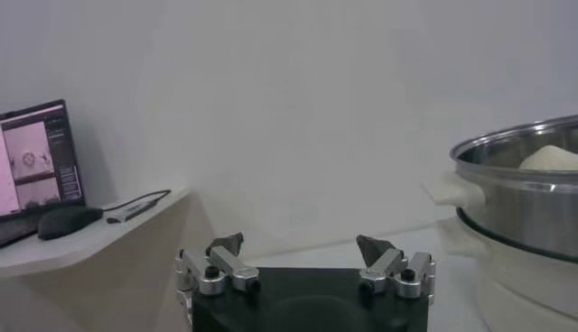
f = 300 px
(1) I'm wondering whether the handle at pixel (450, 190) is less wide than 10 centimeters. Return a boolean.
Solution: true
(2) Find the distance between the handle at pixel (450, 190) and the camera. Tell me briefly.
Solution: That's 31.3 centimeters.
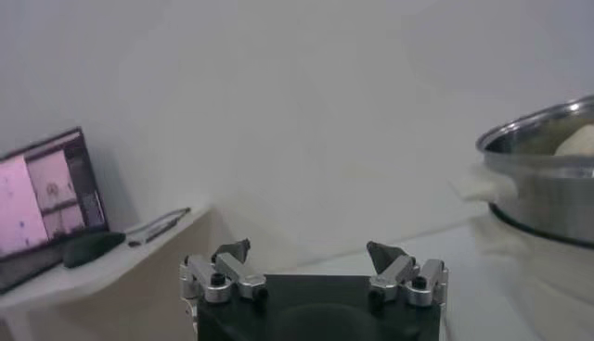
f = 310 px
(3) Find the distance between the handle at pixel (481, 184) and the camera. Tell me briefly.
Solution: That's 29.4 centimeters.
